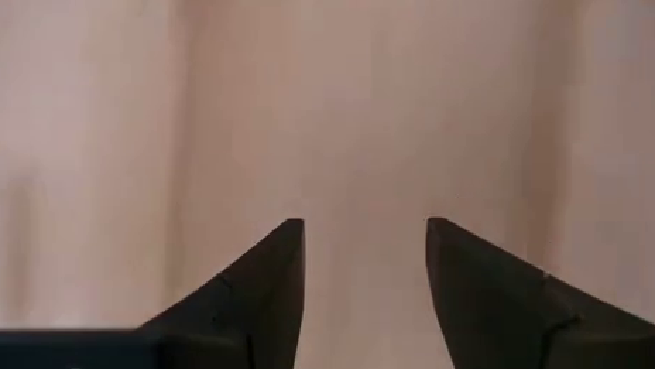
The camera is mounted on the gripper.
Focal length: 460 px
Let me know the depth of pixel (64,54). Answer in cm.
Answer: 17.8 centimeters
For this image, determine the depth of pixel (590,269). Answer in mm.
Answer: 141 millimeters
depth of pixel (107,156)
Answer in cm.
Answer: 17.6 centimeters
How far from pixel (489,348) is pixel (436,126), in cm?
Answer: 8.6 centimeters
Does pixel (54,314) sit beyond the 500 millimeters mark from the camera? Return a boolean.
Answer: False
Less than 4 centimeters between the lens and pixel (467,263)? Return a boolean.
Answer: False
